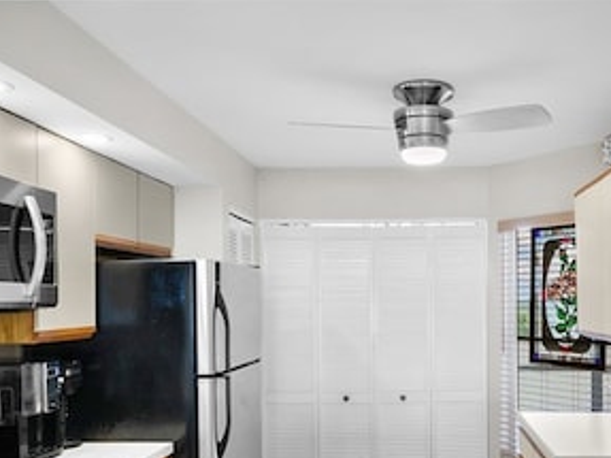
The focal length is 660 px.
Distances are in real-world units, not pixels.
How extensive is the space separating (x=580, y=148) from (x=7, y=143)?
2906 millimetres

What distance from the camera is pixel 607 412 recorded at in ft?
11.6

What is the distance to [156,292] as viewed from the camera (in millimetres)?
3145

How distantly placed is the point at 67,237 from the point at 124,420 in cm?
88

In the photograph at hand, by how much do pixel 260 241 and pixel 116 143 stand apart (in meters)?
1.77

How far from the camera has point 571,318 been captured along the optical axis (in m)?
3.79

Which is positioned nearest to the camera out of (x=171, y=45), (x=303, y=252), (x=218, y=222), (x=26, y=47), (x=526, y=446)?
(x=26, y=47)

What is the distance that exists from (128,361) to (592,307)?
2.19 metres

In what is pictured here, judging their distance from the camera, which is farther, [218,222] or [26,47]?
[218,222]

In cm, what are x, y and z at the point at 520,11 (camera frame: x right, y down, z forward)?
(71, -71, 214)

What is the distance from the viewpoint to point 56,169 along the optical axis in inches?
110

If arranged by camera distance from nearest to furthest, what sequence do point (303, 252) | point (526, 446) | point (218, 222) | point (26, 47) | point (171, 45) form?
1. point (26, 47)
2. point (171, 45)
3. point (526, 446)
4. point (218, 222)
5. point (303, 252)

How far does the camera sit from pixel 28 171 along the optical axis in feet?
8.60

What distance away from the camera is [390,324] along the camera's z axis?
4.35 metres

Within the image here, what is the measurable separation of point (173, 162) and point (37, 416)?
126cm

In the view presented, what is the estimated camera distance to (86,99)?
2479 millimetres

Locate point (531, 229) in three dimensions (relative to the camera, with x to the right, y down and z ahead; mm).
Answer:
(1442, -3, 4027)

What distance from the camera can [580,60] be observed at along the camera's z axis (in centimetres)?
251

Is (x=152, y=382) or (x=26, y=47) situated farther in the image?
(x=152, y=382)

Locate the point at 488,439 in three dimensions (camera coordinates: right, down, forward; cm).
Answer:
(122, 141, 414)

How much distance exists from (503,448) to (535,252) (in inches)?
51.6

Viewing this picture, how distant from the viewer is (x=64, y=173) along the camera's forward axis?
112 inches
